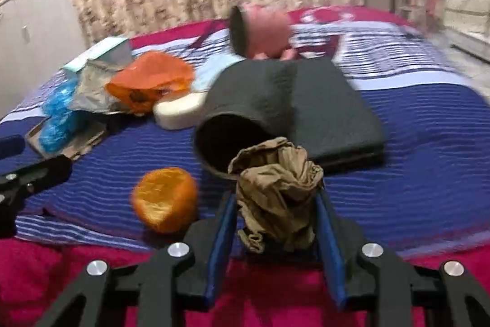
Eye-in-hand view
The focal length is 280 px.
Operator: How wide is the crumpled brown wad, for grasping purposes, in inches? Reply in plain English.
Robot: The estimated width of the crumpled brown wad is 1.3 inches.
Operator: Could you estimate how far the crumpled brown wad is from the camera, in inches? Reply in plain English.
Robot: The range from the camera to the crumpled brown wad is 4.0 inches.
